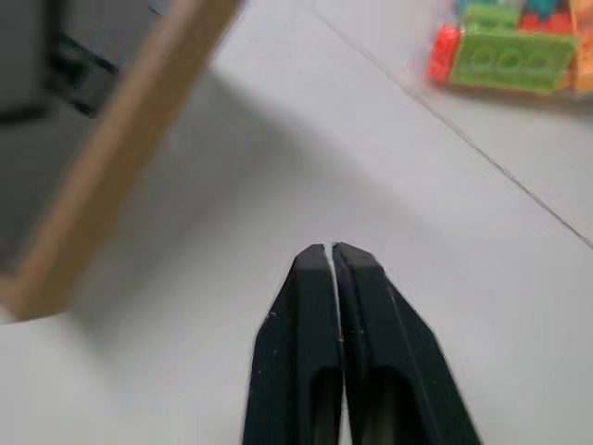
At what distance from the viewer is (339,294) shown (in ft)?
0.243

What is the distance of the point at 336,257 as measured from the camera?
0.285 feet

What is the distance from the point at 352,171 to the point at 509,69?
12.3 centimetres

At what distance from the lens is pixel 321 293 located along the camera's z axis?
70 mm

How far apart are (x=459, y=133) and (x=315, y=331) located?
0.225 meters

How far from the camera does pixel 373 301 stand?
0.068 metres

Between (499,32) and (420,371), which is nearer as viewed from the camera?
(420,371)

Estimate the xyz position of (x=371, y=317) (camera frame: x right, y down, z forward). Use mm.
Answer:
(14, 17, 65)

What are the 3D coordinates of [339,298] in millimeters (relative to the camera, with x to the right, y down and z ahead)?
(10, 15, 73)

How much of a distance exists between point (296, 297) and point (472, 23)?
9.59 inches

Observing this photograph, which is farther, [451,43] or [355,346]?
[451,43]

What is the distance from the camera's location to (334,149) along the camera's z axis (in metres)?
0.233

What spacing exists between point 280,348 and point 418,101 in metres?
0.237

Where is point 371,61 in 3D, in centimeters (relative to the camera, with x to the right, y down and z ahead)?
(6.0, -12.1, 27.3)

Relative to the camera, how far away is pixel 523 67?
0.754 feet

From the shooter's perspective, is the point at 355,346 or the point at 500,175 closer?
the point at 355,346

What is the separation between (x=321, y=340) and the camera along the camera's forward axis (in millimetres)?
62

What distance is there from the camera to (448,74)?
245mm

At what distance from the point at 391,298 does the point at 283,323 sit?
2.2cm

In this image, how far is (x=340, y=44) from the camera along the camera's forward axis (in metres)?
0.282
